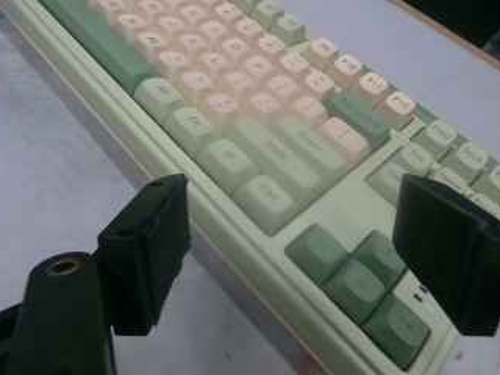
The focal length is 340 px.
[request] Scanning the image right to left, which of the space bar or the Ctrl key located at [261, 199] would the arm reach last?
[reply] The space bar.
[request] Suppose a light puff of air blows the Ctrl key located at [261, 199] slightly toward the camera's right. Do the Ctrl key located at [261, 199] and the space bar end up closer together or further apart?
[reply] Further apart.
